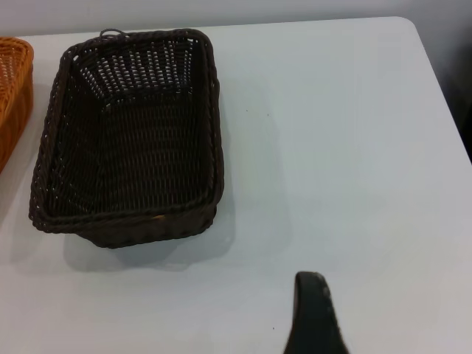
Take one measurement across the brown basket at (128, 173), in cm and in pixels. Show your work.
Real size ≈ 20.1 cm
Edge pixels: (41, 140), (220, 137)
Apparent size = √((220 − 41)² + (140 − 137)²) = 179 px
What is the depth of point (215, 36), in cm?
71.6
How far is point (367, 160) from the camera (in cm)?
57.5
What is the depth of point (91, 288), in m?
0.497
